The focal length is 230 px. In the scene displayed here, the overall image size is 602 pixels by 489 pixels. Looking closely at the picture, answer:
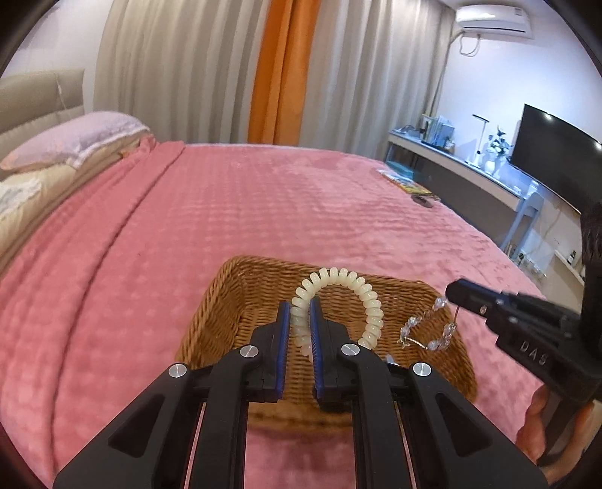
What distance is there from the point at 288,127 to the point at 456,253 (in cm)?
162.3

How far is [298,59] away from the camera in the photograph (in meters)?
1.36

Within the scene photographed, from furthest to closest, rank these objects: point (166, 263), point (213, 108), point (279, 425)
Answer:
point (213, 108), point (166, 263), point (279, 425)

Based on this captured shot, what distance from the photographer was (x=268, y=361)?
0.249ft

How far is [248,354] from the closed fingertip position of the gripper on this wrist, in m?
0.06

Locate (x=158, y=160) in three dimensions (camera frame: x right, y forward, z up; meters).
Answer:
(-0.555, 0.737, 0.347)

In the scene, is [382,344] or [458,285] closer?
[458,285]

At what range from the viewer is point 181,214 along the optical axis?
1.492 feet

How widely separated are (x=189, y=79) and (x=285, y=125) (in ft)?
2.86

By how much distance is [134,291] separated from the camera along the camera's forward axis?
0.27 meters

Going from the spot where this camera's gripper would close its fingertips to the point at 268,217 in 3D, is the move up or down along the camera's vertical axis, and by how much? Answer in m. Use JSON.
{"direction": "up", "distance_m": 0.104}

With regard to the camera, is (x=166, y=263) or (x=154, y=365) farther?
(x=166, y=263)

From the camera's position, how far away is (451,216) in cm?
74.8

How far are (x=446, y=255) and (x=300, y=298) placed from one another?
50.3cm

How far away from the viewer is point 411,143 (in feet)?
5.34

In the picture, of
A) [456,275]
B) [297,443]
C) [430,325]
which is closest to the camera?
[297,443]

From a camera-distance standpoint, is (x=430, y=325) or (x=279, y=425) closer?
(x=279, y=425)

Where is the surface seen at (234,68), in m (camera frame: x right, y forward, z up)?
(-0.482, 1.270, 1.325)

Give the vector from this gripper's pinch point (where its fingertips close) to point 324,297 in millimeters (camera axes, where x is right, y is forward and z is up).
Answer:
(29, 149, -25)

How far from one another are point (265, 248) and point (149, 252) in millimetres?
209

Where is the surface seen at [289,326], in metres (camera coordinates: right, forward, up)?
(-0.005, 0.102, -0.035)

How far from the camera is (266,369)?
72mm

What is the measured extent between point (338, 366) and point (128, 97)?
212.1 cm

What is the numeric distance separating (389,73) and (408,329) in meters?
2.22

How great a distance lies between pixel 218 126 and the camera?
4.997 ft

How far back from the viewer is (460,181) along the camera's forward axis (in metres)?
1.52

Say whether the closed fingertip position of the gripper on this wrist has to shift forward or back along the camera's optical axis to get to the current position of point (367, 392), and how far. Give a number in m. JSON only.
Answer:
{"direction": "back", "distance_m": 0.073}
